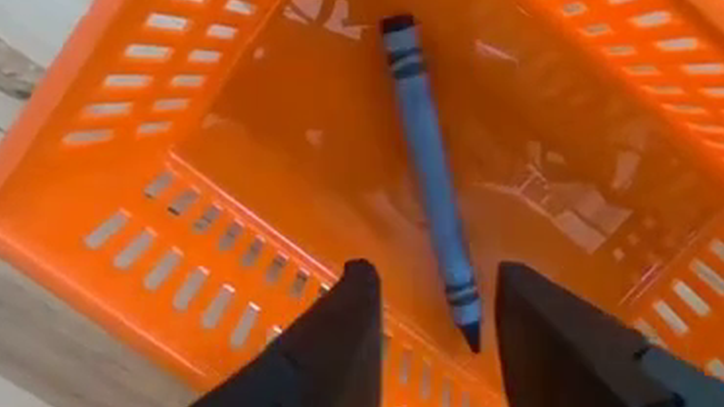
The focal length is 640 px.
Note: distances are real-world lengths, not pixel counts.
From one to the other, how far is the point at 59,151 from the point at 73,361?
3.72 inches

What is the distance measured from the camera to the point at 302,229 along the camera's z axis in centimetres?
17.2

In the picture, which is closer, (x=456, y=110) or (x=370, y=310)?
(x=370, y=310)

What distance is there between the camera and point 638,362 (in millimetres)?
69

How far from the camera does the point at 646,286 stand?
16.9cm

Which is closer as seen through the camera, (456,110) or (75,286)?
(75,286)

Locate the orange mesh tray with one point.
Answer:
(239, 251)

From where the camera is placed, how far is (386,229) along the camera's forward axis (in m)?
0.171

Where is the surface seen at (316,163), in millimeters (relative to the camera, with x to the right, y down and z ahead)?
(-12, -11, 166)

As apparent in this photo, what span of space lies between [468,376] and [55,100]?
0.127 m

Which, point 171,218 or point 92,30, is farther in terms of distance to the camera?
point 171,218

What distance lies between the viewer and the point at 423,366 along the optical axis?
0.569 ft

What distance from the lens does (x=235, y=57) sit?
6.13 inches

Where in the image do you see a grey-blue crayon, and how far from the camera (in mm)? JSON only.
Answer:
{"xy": [423, 163], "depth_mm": 158}

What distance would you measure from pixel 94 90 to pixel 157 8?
0.061 feet

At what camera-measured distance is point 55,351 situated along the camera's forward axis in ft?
0.621

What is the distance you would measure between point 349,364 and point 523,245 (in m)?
0.110

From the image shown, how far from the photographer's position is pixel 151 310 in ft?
0.412

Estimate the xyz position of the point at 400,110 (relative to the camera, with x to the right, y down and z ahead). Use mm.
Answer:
(10, -23, 156)
